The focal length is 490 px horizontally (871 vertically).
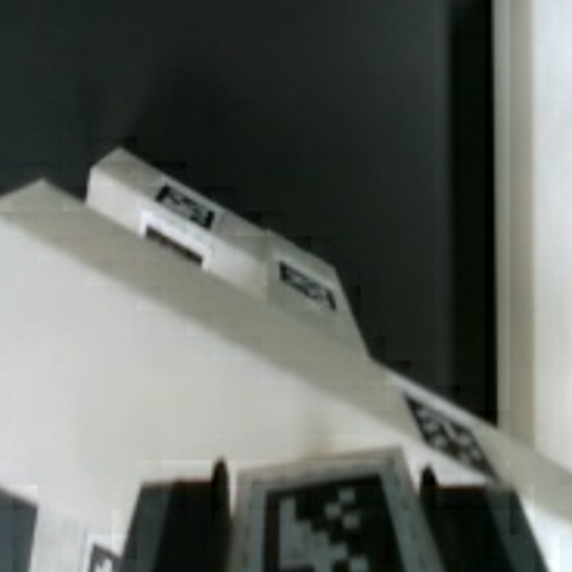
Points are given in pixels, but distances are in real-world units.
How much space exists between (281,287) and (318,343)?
31 millimetres

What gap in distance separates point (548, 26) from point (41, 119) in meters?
0.187

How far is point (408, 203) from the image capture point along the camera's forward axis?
0.665ft

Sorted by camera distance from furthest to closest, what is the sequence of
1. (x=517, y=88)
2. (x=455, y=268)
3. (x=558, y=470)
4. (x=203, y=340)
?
(x=455, y=268) > (x=517, y=88) > (x=558, y=470) > (x=203, y=340)

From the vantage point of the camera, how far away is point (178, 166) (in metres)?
0.196

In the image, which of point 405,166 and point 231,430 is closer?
point 231,430

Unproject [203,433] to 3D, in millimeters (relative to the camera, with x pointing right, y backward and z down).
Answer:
(-18, -107, 18)

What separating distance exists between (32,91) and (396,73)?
0.143 m

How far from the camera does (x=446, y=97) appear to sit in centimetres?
19.8

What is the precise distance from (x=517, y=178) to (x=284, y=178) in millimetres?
89

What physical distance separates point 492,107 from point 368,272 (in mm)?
63

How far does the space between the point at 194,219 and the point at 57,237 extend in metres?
0.072

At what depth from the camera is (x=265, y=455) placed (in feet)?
0.355

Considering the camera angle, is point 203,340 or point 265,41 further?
point 265,41

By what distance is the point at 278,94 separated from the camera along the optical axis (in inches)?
7.67

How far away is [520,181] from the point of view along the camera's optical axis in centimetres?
18.2

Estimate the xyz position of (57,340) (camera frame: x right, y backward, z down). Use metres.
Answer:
(-0.048, -0.104, 0.006)

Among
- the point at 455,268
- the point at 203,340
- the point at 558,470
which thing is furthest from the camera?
the point at 455,268

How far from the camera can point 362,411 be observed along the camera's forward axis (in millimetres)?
110

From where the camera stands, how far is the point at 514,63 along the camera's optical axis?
0.181m

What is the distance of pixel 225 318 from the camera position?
0.113m

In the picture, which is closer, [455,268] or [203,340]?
[203,340]

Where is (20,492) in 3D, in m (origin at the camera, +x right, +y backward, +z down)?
(-0.056, -0.106, 0.025)
